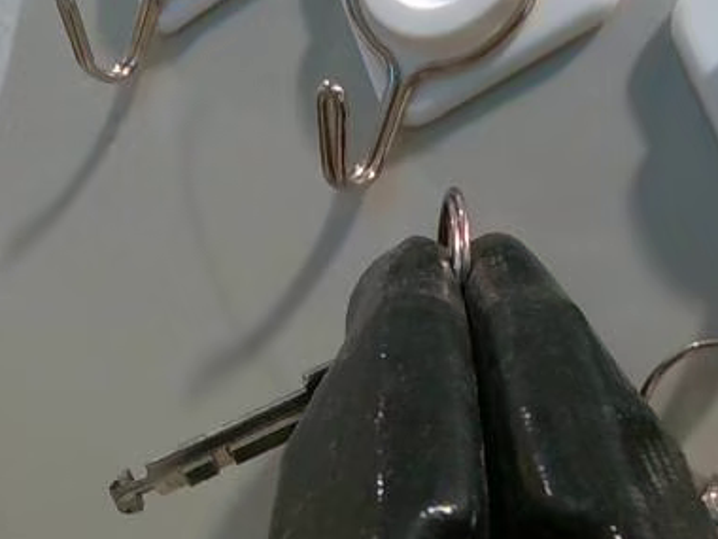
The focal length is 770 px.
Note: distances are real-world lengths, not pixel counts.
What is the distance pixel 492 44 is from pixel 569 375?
0.064m

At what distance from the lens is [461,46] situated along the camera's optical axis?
4.57 inches

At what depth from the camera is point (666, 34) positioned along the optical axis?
0.103m

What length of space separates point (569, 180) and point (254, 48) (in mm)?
67

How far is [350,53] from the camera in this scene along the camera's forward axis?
13.2cm

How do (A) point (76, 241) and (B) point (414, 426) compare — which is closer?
(B) point (414, 426)

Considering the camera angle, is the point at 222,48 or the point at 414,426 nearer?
the point at 414,426

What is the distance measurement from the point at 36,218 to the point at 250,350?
0.231 feet

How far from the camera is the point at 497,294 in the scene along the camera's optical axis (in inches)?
3.55

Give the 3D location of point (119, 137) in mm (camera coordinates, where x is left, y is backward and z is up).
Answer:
(51, -164, 28)

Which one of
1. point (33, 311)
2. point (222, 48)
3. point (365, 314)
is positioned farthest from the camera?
point (33, 311)

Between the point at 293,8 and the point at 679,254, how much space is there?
3.17 inches

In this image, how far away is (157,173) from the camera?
158 millimetres

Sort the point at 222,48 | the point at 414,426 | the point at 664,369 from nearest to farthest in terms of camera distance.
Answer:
the point at 414,426
the point at 664,369
the point at 222,48

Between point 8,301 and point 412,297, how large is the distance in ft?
0.438

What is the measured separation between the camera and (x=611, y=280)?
0.351ft

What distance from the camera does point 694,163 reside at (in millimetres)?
101

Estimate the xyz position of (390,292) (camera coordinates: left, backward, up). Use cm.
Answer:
(-0.3, -8.7, -0.3)

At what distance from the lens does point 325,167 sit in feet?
0.433

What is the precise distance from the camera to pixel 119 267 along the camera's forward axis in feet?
0.534

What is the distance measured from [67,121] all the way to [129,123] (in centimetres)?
2.1

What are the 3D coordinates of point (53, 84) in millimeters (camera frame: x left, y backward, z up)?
(70, -178, 43)

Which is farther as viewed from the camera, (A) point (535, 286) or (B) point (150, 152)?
(B) point (150, 152)
